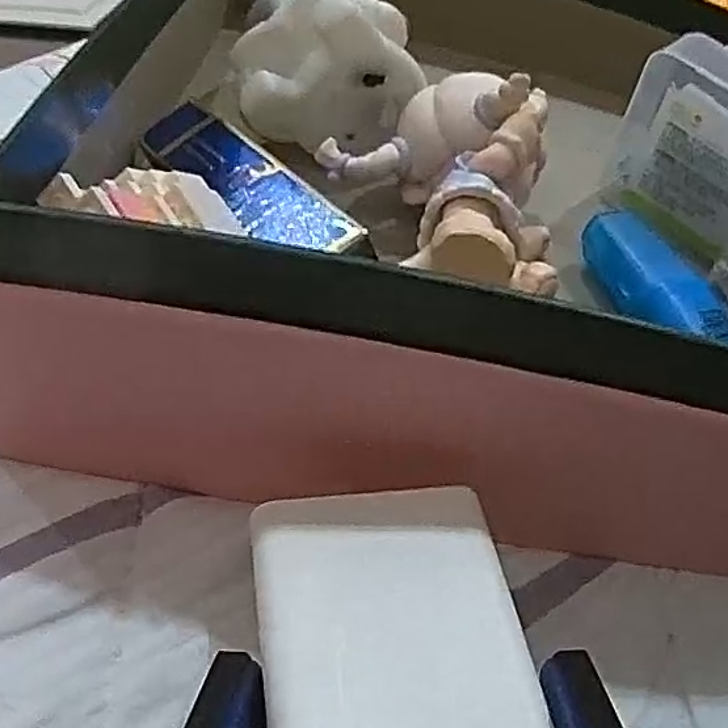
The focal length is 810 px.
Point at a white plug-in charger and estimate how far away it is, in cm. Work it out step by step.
Pixel: (395, 657)
Opposite edges: (266, 700), (535, 674)
Size in the image = sqrt((535 - 266)**2 + (700 - 674)**2) = 270 px
Physical size ~ 3.6 cm
Depth = focal length * physical size / size in the image = 810 * 3.6 / 270 = 10.8 cm
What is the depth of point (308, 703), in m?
0.101
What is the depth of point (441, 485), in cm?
14.7
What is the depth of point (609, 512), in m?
0.150
